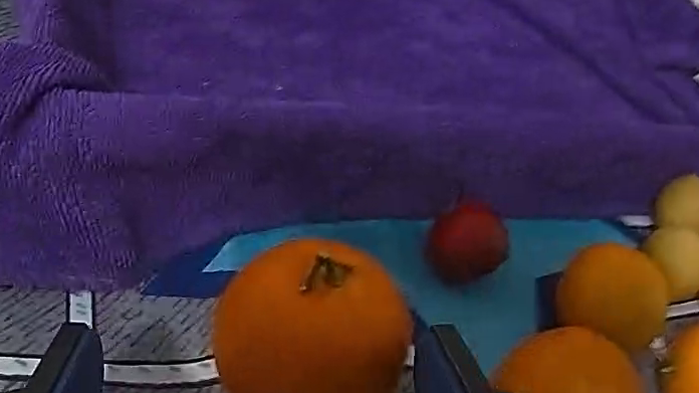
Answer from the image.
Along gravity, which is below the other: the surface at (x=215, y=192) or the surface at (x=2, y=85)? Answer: the surface at (x=215, y=192)
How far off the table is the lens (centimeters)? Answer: 13.1 centimeters
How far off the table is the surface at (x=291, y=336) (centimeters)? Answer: 2.8 centimeters
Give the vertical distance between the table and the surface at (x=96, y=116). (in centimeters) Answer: 3.4 centimeters
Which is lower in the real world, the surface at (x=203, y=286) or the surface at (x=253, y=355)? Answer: the surface at (x=203, y=286)
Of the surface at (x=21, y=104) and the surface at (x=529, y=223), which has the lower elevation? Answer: the surface at (x=529, y=223)
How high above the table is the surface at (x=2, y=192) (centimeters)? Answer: 2.1 centimeters
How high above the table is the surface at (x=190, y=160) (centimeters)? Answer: 2.5 centimeters
